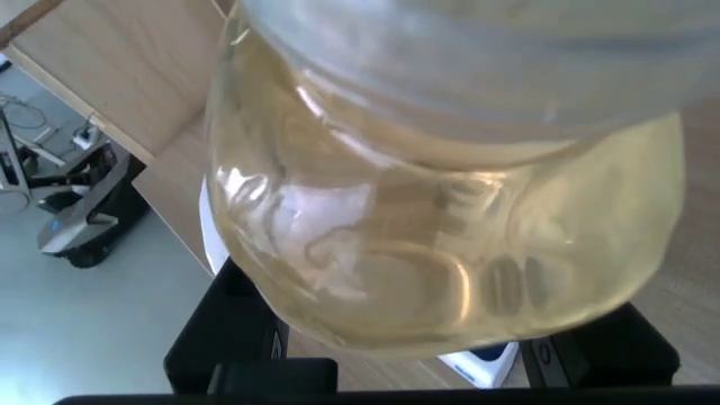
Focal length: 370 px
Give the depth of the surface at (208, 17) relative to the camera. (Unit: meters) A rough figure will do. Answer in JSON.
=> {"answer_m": 0.64}
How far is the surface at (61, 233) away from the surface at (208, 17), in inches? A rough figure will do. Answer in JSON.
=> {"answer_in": 46}
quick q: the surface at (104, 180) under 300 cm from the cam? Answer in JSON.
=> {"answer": true}
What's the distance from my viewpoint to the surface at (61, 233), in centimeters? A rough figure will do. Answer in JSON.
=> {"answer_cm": 135}
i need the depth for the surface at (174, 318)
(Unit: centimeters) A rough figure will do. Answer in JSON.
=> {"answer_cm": 129}
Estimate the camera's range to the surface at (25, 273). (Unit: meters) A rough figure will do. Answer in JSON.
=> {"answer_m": 1.64}
